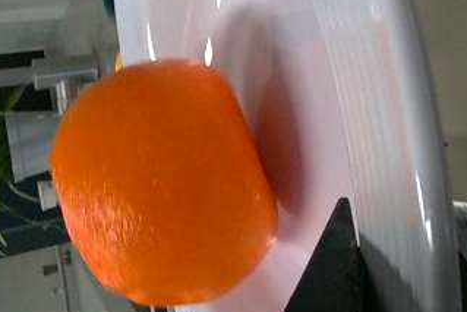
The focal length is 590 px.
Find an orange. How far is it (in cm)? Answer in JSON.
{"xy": [169, 204], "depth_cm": 14.5}
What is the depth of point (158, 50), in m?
0.224
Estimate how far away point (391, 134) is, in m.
0.068
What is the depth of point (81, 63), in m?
0.879
